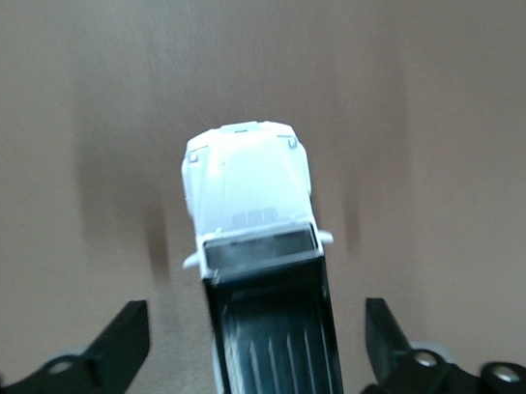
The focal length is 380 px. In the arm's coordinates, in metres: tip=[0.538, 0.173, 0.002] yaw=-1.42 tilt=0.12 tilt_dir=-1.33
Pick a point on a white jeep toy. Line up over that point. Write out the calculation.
White jeep toy: pixel (251, 221)
Where the gripper would land: (258, 307)
Error right in the image ≈ -0.003 m
Error up in the image ≈ 0.046 m
Image right, in the arm's axes = (cos(yaw), sin(yaw)) = (cos(-1.42), sin(-1.42)) = (0.150, -0.989)
Image up, in the arm's axes = (-sin(yaw), cos(yaw)) = (0.989, 0.150)
Move = error right * image right + error up * image up = -0.003 * (0.150, -0.989) + 0.046 * (0.989, 0.150) = (0.045, 0.010) m
Target = tip + move = (0.538, 0.173) + (0.045, 0.010) = (0.583, 0.183) m
Length of the move = sqrt(0.045^2 + 0.010^2) = 0.046 m
Lined up already (within 0.02 m)? 0.046 >= 0.02, so no
